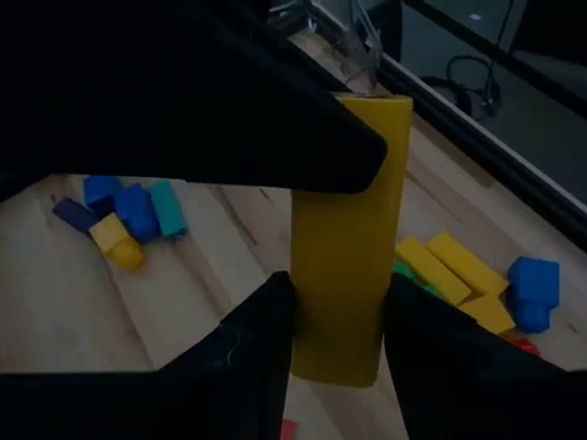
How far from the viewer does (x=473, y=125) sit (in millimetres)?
433

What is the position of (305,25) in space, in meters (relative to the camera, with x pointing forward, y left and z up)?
(0.578, -0.017, 0.283)

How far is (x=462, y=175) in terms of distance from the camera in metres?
0.420

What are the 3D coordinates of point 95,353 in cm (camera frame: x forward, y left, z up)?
(38.8, 19.2, -13.1)

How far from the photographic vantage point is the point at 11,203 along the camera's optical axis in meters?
0.503

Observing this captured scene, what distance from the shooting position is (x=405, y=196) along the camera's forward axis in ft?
1.373

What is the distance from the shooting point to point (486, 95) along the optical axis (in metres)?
1.552

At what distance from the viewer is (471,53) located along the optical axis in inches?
66.39

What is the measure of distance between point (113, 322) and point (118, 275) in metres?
0.050

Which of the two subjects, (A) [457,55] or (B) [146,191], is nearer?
(B) [146,191]

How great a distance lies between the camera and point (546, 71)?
155.4cm

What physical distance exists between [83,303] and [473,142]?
44.8 centimetres

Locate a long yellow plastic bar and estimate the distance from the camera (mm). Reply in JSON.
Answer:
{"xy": [345, 232], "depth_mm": 86}

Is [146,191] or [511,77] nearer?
[146,191]

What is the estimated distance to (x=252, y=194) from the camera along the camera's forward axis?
0.449m

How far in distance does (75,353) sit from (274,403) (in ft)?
1.282

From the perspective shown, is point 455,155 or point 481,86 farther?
point 481,86

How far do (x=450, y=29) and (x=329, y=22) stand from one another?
1.504 m
